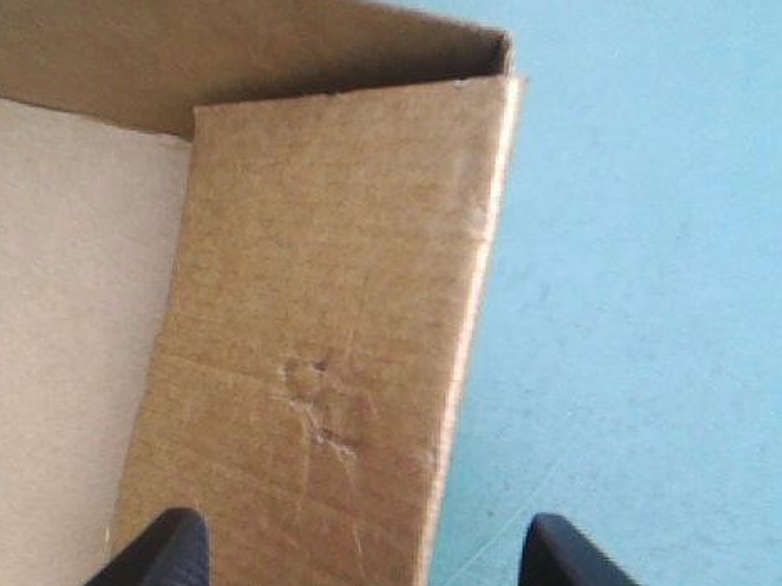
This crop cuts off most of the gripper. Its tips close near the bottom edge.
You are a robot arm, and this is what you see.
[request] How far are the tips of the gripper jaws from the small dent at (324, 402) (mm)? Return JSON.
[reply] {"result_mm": 62}
